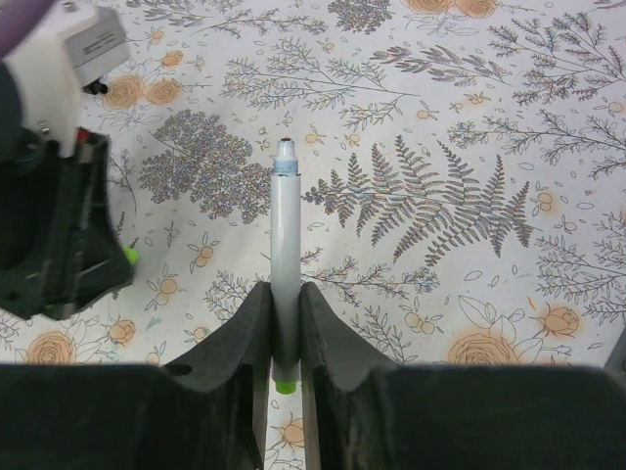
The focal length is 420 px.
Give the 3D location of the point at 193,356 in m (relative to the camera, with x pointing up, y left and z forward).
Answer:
(-0.024, 0.024, 0.082)

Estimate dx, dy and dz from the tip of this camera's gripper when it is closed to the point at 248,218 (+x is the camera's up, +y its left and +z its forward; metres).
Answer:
(0.032, 0.038, 0.163)

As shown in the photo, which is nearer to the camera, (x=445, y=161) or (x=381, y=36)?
(x=445, y=161)

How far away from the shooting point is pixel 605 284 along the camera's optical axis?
0.269 m

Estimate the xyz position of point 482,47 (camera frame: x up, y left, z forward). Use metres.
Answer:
(0.152, -0.137, 0.352)

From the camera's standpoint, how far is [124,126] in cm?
36.0

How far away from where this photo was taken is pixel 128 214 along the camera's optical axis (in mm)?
324

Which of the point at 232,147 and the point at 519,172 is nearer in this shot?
the point at 519,172

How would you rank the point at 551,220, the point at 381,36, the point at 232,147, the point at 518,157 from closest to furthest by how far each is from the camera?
the point at 551,220, the point at 518,157, the point at 232,147, the point at 381,36

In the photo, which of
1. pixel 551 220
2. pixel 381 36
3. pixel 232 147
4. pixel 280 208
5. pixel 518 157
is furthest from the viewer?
pixel 381 36

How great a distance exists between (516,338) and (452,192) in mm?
105

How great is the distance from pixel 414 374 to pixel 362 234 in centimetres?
26.6

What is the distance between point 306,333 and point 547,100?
1.010 ft

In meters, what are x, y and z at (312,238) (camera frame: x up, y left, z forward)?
(-0.002, 0.001, 0.301)

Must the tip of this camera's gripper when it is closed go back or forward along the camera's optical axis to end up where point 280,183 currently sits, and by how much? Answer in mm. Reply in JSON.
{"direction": "back", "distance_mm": 25}

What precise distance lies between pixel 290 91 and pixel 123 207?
0.544ft

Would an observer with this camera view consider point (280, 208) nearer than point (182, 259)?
Yes

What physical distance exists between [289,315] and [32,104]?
0.154 metres

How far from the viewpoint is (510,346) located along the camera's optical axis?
0.261 meters

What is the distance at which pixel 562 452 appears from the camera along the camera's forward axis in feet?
0.100

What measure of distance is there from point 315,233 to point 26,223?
17.7cm

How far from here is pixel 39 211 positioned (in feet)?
0.620

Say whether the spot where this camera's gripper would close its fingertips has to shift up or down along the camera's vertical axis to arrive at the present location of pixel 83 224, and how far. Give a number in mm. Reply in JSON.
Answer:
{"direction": "up", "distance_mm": 25}

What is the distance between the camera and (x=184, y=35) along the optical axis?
395 mm

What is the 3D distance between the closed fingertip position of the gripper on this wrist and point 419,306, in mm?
150

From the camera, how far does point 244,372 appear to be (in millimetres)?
74

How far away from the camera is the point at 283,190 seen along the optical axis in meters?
0.125
